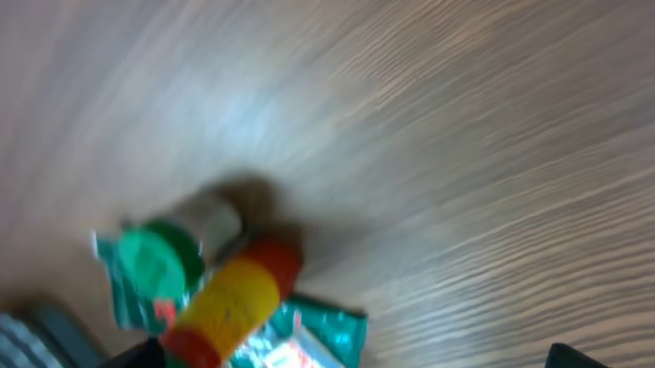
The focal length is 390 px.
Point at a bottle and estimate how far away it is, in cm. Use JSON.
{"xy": [232, 307], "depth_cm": 28.3}
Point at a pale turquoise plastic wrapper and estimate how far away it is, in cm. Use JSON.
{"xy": [337, 326], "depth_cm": 36.9}
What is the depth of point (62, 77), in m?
0.362
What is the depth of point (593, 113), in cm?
23.9
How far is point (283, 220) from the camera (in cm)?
35.0
